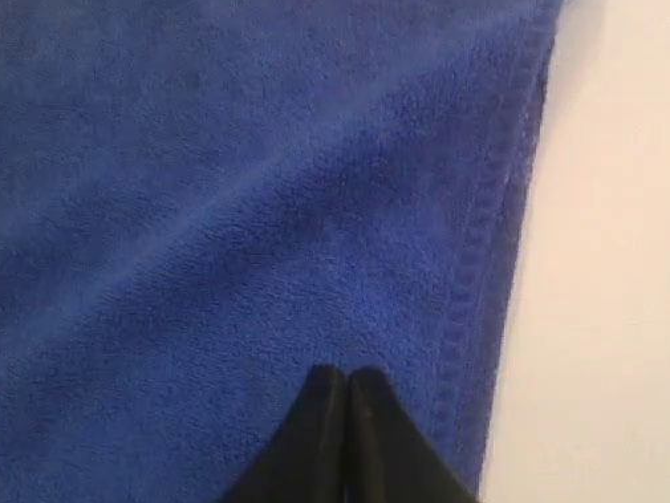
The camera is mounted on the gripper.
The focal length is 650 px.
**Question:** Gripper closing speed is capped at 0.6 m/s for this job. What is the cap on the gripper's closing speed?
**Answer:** The closing speed is capped at 0.6 m/s.

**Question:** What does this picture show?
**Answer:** A close view of a blue towel lying on a pale surface, with a dark gripper at the bottom edge.

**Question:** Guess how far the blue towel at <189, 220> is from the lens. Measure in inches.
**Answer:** 6.8

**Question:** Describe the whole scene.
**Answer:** A blue, fuzzy cloth fills most of the view, with a stitched hem running along its right side. To the right is a plain, pale surface. The dark tips of a gripper poke in from the bottom.

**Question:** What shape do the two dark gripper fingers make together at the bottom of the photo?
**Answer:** A tapered wedge, narrower at the top

